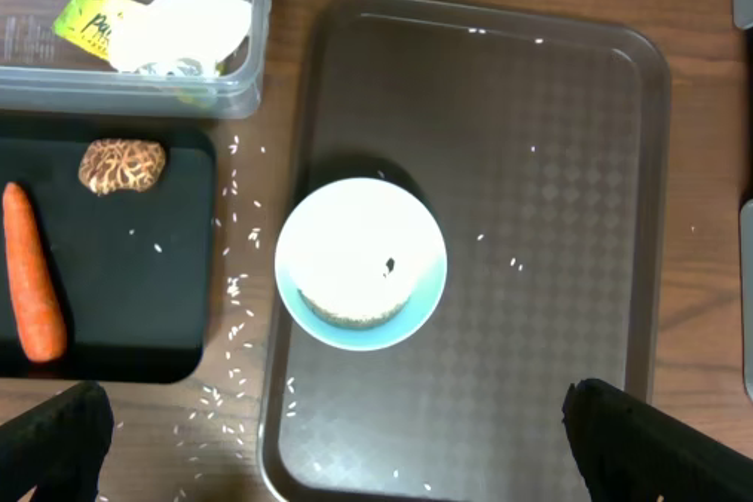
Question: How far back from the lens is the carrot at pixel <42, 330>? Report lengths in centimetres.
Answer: Approximately 34.4cm.

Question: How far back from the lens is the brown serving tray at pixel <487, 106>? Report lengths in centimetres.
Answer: Approximately 39.7cm.

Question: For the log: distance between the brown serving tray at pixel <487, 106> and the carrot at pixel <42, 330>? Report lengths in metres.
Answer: 0.382m or so.

